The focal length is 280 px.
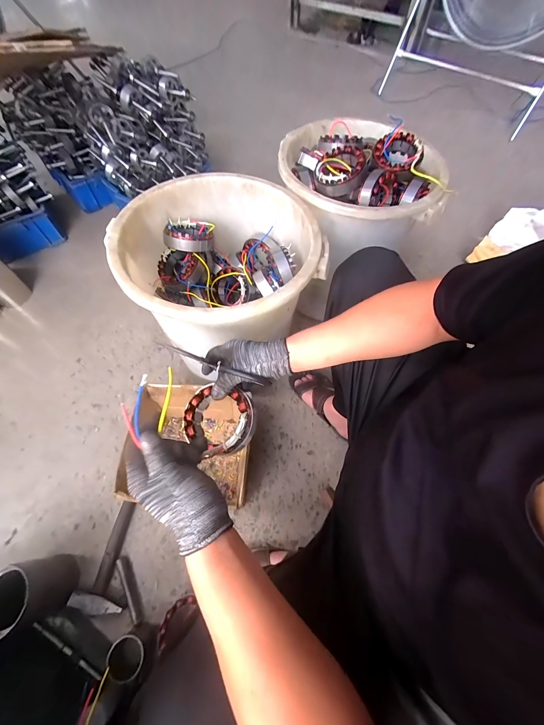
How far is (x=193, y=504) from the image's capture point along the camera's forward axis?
290mm

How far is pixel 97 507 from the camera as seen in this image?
0.764 meters

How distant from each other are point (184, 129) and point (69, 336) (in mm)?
932

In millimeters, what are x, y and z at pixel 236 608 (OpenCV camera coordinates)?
(-34, 231, 265)

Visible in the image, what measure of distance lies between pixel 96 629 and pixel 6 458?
0.523 m

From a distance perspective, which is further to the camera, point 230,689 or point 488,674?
point 230,689

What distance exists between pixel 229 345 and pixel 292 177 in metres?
0.459

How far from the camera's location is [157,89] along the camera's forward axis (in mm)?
1011

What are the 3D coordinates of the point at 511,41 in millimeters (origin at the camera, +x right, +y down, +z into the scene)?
(1339, -1793, 1581)

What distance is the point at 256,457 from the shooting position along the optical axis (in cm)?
83.1

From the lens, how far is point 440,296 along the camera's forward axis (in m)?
0.379

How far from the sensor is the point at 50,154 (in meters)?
1.208

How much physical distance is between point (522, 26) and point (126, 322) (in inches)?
98.08

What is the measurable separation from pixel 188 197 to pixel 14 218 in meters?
0.893

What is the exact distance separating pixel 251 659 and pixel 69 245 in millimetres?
1499

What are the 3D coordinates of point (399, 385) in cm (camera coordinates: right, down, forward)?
(21.8, 4.0, 48.4)

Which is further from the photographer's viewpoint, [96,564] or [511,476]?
[96,564]

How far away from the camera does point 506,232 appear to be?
3.730ft

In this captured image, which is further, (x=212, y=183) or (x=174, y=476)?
(x=212, y=183)

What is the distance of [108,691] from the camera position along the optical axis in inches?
21.22

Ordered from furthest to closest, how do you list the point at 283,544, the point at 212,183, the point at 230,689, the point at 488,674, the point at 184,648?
the point at 283,544, the point at 212,183, the point at 184,648, the point at 230,689, the point at 488,674

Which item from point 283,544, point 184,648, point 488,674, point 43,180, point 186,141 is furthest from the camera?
point 43,180

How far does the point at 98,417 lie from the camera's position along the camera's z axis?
869mm
